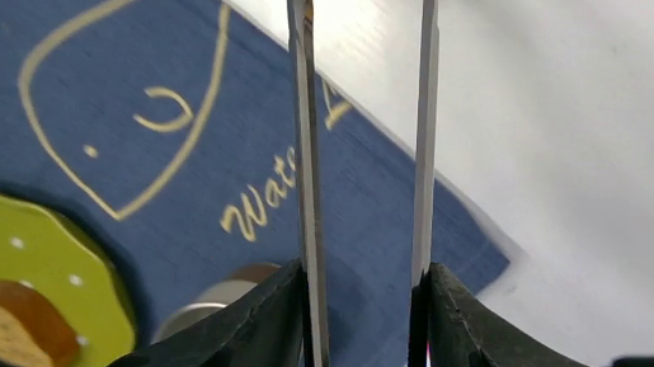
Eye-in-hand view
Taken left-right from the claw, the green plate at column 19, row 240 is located 25.0 cm left.
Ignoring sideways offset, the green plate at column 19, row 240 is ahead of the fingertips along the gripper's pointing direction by 12.1 cm.
